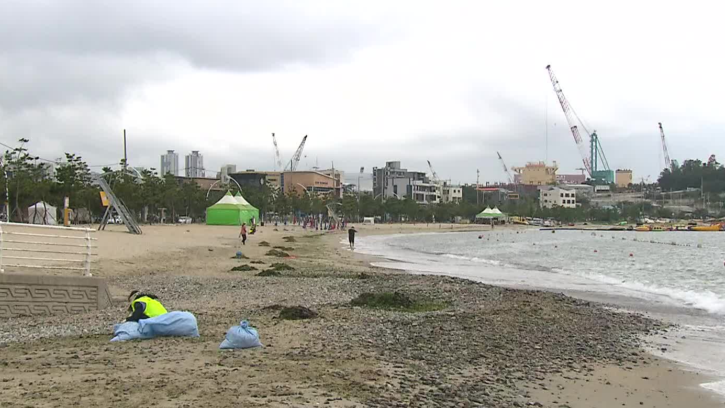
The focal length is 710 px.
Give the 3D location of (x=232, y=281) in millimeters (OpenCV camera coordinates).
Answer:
(-3764, 2241, 20285)

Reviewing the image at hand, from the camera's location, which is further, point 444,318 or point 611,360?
point 444,318

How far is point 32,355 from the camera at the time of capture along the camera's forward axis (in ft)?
28.2

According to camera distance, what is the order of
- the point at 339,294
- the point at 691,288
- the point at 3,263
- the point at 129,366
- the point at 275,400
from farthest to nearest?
the point at 691,288 → the point at 339,294 → the point at 3,263 → the point at 129,366 → the point at 275,400

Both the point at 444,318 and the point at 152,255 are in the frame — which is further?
the point at 152,255

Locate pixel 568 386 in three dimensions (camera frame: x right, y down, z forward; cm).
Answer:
(257, 229, 894)

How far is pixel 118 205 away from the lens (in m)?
47.2

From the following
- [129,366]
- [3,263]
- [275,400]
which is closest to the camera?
[275,400]

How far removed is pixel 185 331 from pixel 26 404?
3776 millimetres

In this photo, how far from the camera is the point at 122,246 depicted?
3111 centimetres

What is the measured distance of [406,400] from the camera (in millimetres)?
7291

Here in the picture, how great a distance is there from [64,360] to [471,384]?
484 centimetres

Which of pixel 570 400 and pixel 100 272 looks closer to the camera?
pixel 570 400

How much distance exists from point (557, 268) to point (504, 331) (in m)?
25.3

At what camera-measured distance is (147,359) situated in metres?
8.49

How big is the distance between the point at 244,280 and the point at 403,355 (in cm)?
1175

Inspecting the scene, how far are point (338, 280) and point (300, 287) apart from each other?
3.83m

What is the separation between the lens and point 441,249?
5936 centimetres

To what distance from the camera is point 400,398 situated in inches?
289

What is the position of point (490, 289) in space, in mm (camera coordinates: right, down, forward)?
(3852, 2586, 21558)

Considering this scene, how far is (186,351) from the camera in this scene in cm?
900

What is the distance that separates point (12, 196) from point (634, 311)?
49839mm

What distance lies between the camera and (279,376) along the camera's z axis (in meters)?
7.80
